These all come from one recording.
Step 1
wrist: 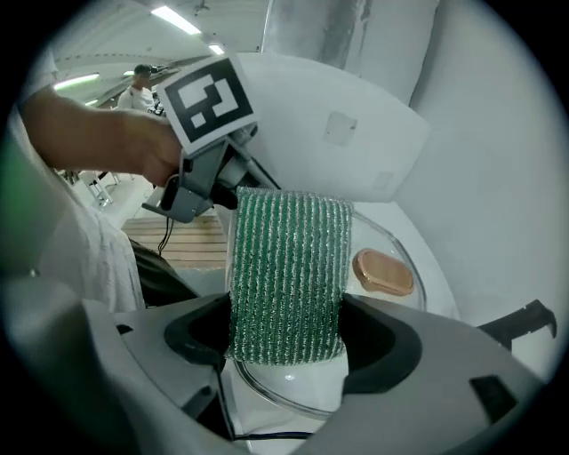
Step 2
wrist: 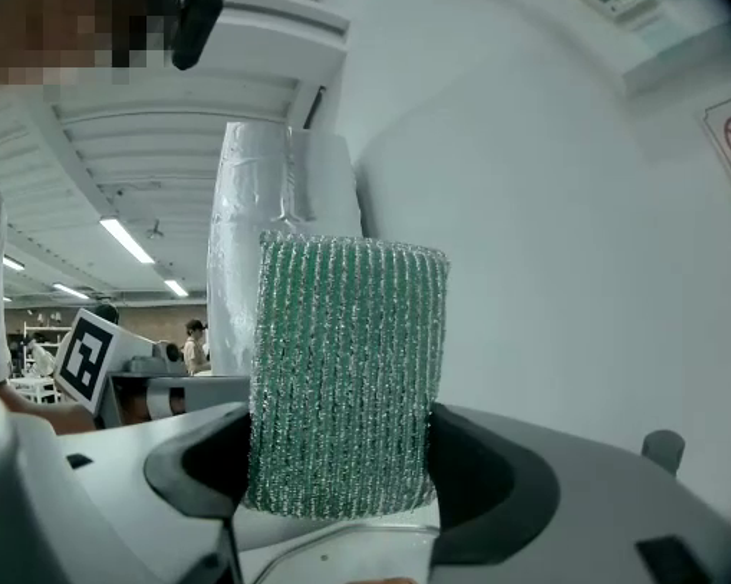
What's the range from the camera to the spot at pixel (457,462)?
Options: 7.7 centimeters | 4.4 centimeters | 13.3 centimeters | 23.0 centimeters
7.7 centimeters
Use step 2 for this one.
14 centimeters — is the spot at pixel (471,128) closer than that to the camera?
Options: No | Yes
No
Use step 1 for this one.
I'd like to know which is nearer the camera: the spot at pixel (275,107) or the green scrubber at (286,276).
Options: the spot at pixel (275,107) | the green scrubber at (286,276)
the green scrubber at (286,276)
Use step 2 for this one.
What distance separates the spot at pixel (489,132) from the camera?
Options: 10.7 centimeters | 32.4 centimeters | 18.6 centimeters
32.4 centimeters
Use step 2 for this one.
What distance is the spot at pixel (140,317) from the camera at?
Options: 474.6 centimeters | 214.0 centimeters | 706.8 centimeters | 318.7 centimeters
318.7 centimeters
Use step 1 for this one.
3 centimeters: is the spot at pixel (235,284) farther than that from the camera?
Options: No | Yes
Yes
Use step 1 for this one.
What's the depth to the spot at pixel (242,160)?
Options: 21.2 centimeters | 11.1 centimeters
11.1 centimeters
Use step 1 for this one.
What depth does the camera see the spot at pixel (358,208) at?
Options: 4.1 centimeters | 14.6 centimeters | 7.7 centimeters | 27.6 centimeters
27.6 centimeters
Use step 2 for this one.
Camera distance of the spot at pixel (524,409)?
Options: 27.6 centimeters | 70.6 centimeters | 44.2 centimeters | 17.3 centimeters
27.6 centimeters
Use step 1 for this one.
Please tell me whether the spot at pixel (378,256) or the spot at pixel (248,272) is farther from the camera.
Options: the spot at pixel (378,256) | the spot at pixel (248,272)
the spot at pixel (378,256)
